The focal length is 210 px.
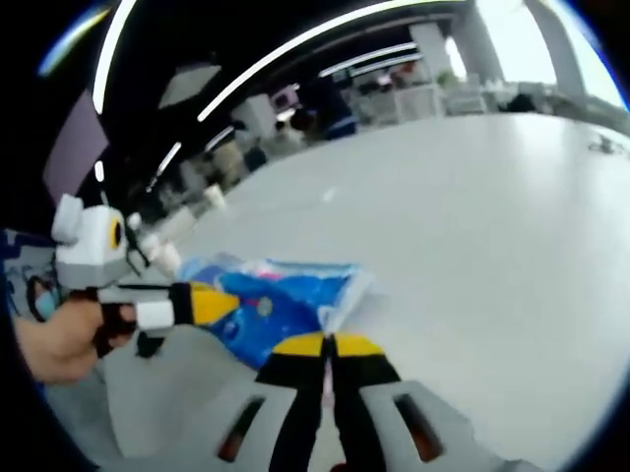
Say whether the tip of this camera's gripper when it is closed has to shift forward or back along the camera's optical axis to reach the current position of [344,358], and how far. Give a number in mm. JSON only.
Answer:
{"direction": "back", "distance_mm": 48}

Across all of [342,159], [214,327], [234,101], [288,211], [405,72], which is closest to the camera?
[214,327]

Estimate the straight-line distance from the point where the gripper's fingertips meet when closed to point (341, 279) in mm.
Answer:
33

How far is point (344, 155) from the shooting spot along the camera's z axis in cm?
58.7

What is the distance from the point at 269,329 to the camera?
156 millimetres

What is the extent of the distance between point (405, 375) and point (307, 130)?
239.8cm

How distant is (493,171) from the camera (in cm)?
23.1

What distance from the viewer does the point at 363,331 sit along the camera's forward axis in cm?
14.6

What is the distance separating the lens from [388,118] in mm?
2434

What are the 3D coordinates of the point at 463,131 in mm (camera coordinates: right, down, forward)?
(375, -294, 416)

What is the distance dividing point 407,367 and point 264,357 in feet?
0.349

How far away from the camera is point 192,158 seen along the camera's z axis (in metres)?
4.161

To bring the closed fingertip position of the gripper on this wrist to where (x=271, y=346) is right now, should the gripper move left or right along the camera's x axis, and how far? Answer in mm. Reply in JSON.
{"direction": "left", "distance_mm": 53}

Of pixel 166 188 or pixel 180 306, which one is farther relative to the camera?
pixel 166 188

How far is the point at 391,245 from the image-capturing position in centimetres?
21.0

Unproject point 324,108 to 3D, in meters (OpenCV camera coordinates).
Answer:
(-0.002, -1.265, 1.727)

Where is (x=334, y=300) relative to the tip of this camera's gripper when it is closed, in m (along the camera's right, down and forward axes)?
(-0.005, -0.015, 0.009)

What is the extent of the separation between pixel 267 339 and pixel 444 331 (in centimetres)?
13.5

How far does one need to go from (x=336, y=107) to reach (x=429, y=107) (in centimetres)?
88.9

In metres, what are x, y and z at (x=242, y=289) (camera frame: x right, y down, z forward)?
(-0.076, 0.046, 0.180)

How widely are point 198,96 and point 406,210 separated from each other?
14.905 ft

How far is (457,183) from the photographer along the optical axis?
247 mm

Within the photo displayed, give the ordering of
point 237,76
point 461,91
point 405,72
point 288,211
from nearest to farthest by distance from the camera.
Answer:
point 288,211, point 461,91, point 237,76, point 405,72

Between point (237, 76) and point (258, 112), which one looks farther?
point (258, 112)

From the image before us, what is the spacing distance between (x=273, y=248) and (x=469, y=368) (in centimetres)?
28.4

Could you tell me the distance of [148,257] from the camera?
1.131 feet

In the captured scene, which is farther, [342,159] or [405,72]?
[405,72]
